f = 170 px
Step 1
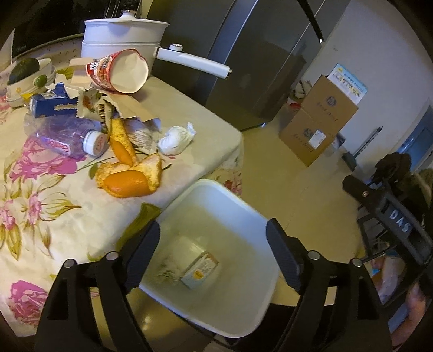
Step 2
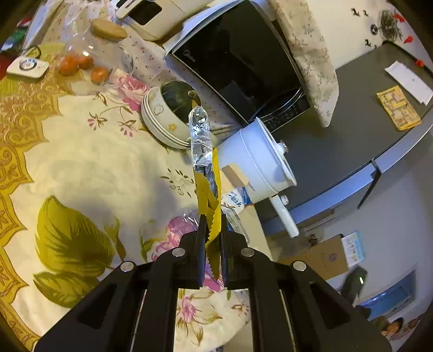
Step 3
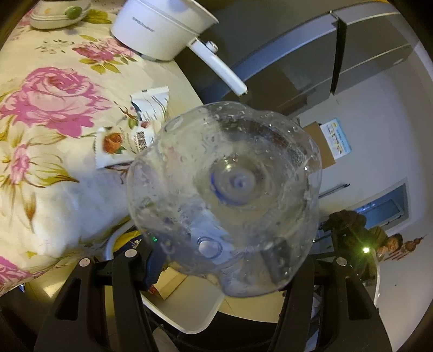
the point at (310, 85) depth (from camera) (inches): 23.6
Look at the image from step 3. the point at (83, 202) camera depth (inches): 4.9
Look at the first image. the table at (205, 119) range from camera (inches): 13.5
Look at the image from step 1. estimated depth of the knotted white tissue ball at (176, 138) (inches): 8.8
